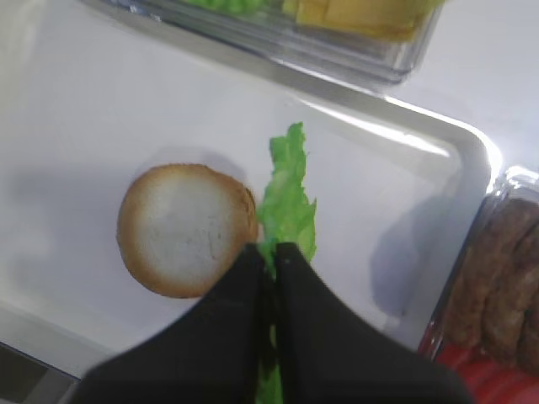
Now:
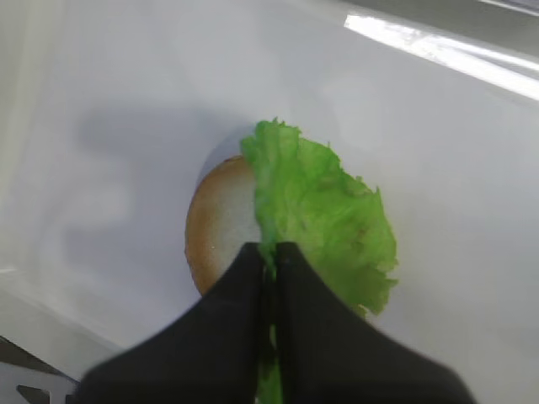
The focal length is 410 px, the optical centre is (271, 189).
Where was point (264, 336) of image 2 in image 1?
on the gripper
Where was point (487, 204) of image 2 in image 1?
[329, 198]
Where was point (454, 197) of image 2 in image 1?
[309, 194]
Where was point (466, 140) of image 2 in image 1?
[315, 156]
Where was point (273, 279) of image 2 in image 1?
on the gripper
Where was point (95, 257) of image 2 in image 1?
[38, 248]
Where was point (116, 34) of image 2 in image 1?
[69, 73]
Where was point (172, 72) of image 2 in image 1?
[112, 103]
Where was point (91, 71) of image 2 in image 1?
[45, 99]
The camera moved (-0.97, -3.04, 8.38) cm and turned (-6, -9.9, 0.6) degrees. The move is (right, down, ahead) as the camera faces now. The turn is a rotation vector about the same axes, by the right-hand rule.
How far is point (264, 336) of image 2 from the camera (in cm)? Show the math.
In image 1: it moves with the camera, so can't triangulate
Estimated depth ≈ 11.1 cm
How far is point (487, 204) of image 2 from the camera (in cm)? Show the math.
In image 1: (329, 198)
Lens distortion: small
Corrected for the turn = (329, 198) rotated by (6, 9.9, -0.6) degrees = (404, 153)
Disparity in x = 404 - 487 = -83 px
Pixels from centre = 404 - 271 = 133 px
Depth = (focal length * move right - pixels from centre * move ahead) / disparity = (410 * (-0.97) - 133 * 8.38) / (-83) = (-397.7 - 1114.54) / (-83) = -1512.24 / (-83) = 18.2 cm
